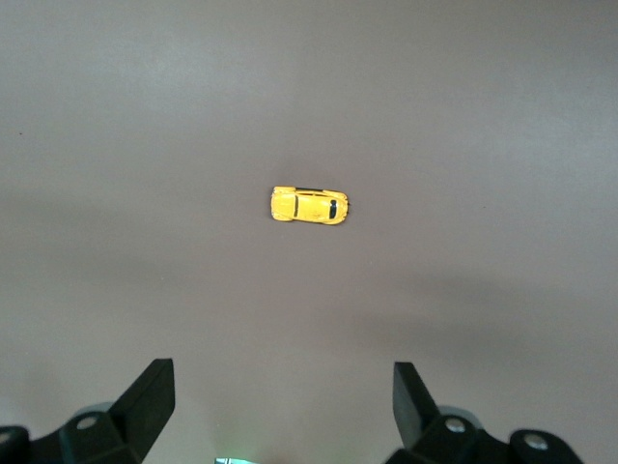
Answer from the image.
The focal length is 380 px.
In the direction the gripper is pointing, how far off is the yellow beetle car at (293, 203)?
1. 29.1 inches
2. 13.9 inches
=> 2.
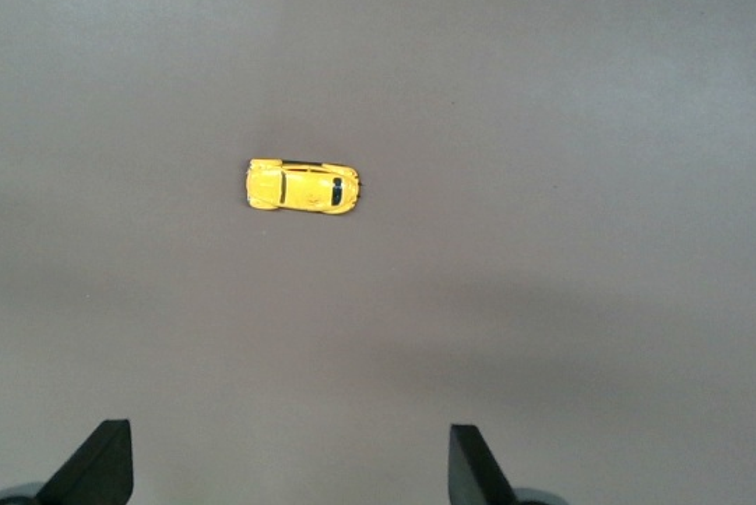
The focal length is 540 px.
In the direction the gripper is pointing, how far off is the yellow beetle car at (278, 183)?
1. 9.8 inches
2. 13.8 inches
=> 2.
